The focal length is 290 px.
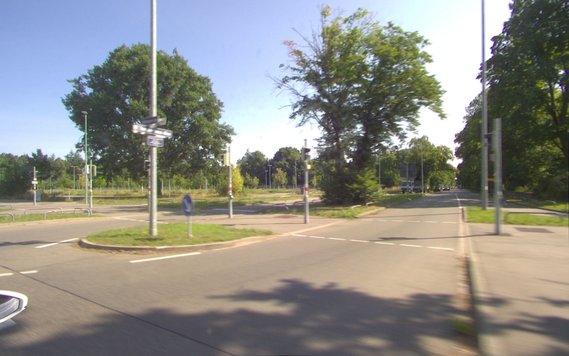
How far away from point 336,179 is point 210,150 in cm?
2280

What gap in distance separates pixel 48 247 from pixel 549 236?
44.8 ft

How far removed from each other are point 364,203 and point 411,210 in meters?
3.05

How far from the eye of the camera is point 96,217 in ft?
48.1

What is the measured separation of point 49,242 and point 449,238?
11.3 meters

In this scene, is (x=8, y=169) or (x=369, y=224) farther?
(x=8, y=169)

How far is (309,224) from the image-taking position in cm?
1228

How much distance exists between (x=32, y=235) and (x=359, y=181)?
17302 millimetres

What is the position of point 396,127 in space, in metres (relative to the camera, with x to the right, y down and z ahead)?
(8.60, -4.14, 22.38)

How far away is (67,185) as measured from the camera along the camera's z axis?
71.2 meters

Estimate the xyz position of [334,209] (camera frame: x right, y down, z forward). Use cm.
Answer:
(309, 155, 1805)

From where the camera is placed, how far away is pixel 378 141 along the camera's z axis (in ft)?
69.8

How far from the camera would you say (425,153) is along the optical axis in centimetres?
7384

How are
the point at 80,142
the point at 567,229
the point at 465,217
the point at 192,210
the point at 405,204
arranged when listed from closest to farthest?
1. the point at 192,210
2. the point at 567,229
3. the point at 465,217
4. the point at 405,204
5. the point at 80,142

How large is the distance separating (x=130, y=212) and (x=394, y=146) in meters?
18.9

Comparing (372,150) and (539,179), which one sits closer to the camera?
(372,150)

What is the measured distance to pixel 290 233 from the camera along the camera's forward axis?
32.3ft

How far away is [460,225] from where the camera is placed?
11.4 metres

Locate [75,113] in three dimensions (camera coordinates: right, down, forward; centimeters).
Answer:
(-2493, -793, 3457)

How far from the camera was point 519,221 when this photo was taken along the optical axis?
11611 millimetres

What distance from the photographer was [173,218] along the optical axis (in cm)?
1448

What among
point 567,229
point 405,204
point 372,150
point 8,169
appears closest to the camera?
point 567,229
